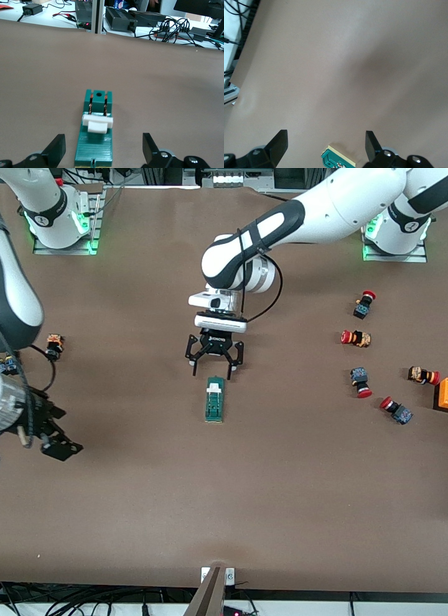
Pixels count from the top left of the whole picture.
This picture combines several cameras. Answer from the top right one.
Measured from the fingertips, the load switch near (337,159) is 34.4 centimeters away.
